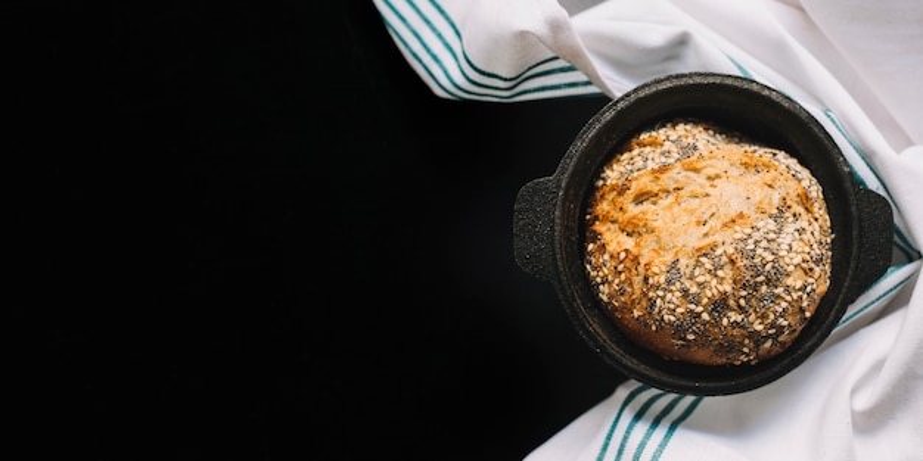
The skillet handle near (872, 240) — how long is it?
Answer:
49 millimetres.
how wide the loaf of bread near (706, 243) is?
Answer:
114 millimetres.
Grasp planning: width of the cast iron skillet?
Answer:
170 millimetres.
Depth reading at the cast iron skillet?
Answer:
691 millimetres.
